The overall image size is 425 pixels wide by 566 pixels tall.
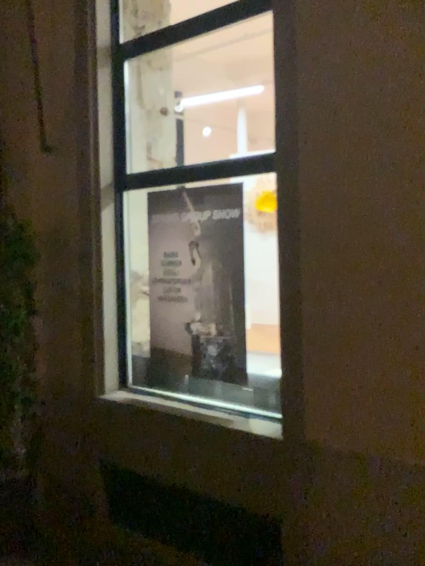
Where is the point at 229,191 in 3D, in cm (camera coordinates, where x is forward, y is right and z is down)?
(410, 10, -52)

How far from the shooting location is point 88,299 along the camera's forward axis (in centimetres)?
477

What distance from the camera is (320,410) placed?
337cm

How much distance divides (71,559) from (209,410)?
1.24 m

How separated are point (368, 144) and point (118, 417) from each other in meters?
2.35

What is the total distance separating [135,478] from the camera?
449 centimetres

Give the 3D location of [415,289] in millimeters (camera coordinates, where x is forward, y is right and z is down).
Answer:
(2989, 826, 24)

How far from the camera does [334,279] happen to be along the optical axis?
10.8 feet

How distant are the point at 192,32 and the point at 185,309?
5.34 feet

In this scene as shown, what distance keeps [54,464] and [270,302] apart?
1970 millimetres

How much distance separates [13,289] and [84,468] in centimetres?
123

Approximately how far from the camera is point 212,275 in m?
4.18

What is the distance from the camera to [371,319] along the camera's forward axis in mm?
3152

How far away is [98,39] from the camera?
4604 millimetres

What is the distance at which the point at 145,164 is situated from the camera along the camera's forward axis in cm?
470

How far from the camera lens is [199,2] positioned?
421 centimetres

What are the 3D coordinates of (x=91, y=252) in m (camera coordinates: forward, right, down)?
(4.69, -0.79, -0.20)

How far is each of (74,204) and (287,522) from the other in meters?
2.46
